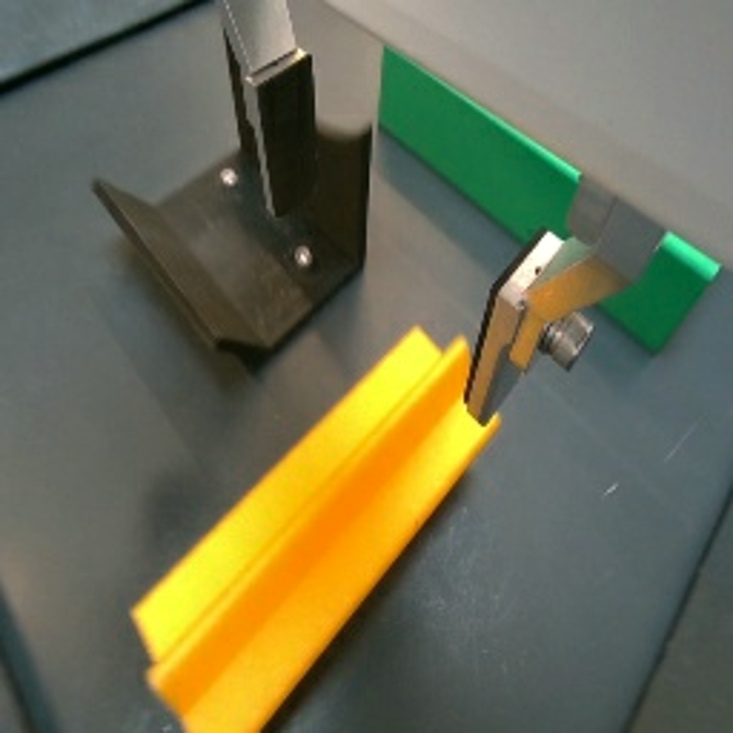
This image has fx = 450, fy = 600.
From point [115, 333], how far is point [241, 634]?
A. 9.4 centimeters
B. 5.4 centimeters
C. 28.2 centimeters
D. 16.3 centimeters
D.
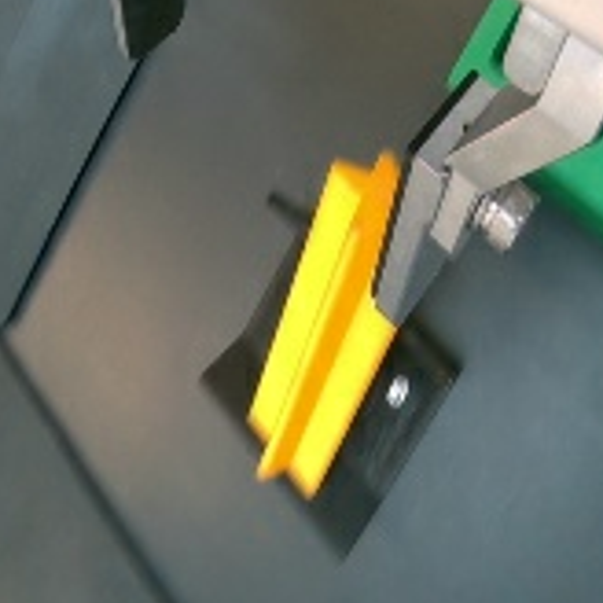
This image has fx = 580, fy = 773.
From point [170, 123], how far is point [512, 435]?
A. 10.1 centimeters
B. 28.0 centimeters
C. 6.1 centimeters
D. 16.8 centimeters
B.
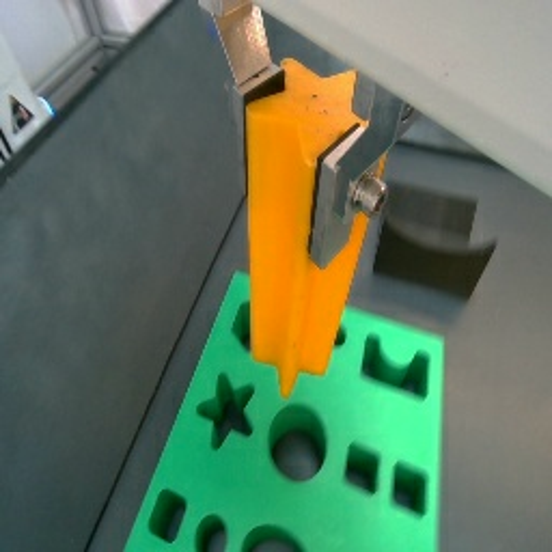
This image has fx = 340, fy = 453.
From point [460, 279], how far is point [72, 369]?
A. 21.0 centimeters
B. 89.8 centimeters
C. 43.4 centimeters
C.
